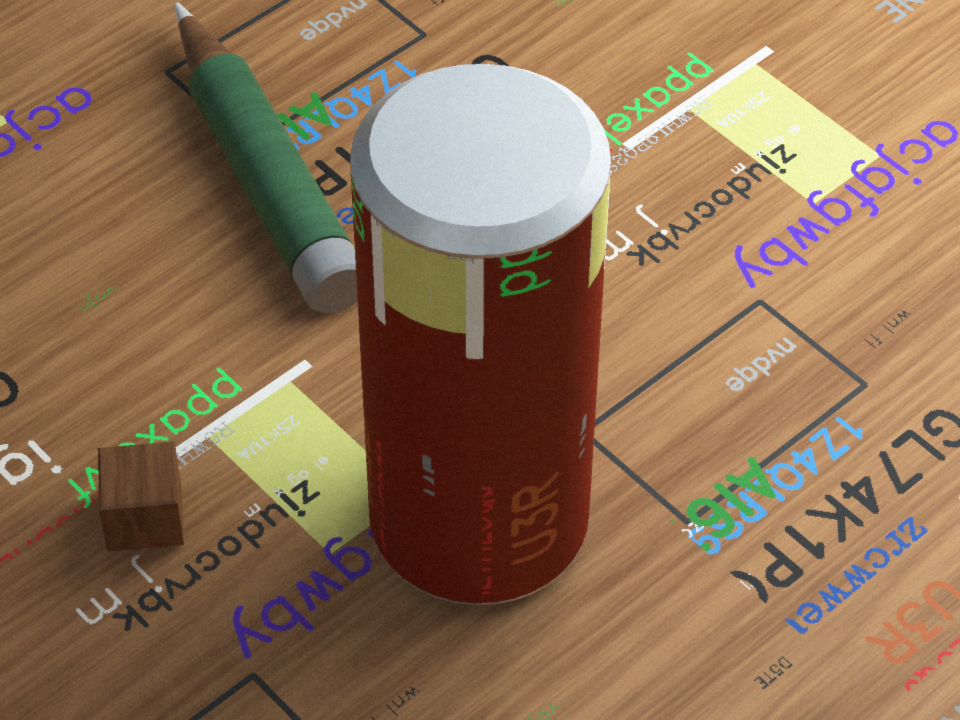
With the gripper opened to 89 millimetres, will the can at (479, 326) fit between the fingers? Reply YES or NO.

YES

need width of the cube at (140, 496)
Tell me briefly.

19 millimetres or so.

Compare the depth of the can at (479, 326) and the marker at (270, 170). Which is farther? Answer in a sentence.

It's the marker.

